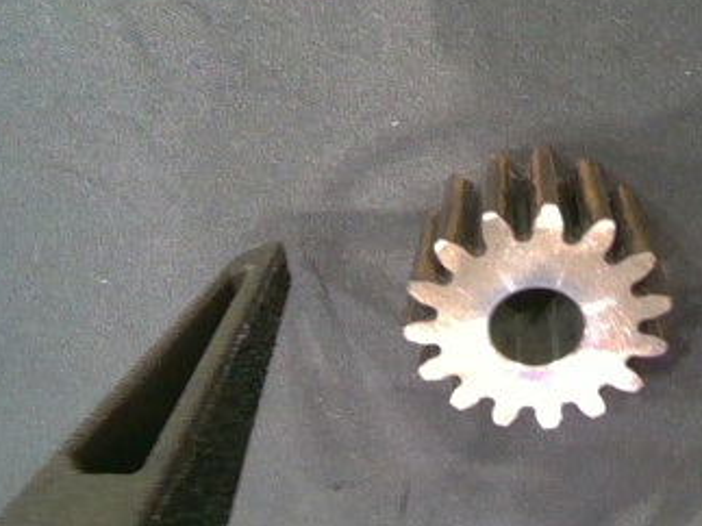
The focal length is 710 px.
Q: Please tell me the depth of the point at (x=566, y=81) as seen from the camera.
A: Approx. 11.2 cm
Q: Give me the direct distance from the point at (x=457, y=422) to the point at (x=674, y=166).
A: Approx. 7.1 cm
Q: The point at (x=251, y=251) from the point at (x=344, y=329), distance?
A: Approx. 2.5 cm
